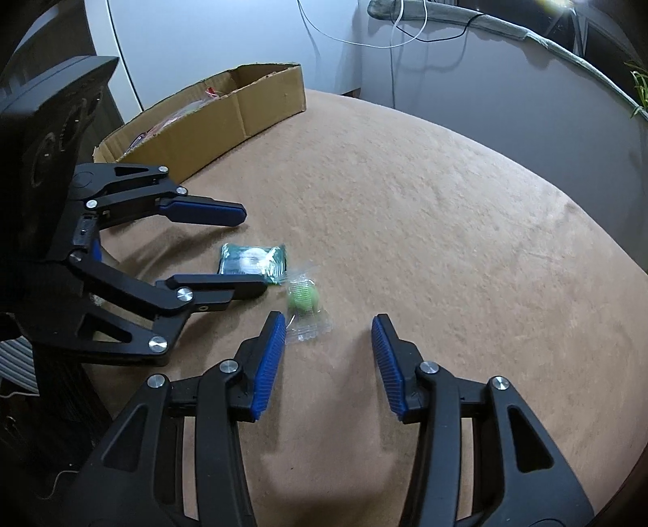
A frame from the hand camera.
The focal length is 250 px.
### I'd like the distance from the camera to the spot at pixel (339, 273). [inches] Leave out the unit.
6

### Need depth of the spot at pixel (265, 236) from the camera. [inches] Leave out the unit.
6

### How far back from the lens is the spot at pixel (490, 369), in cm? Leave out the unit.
10

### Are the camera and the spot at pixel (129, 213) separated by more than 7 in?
no

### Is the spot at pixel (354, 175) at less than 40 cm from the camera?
yes

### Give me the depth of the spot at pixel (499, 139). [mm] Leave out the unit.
477

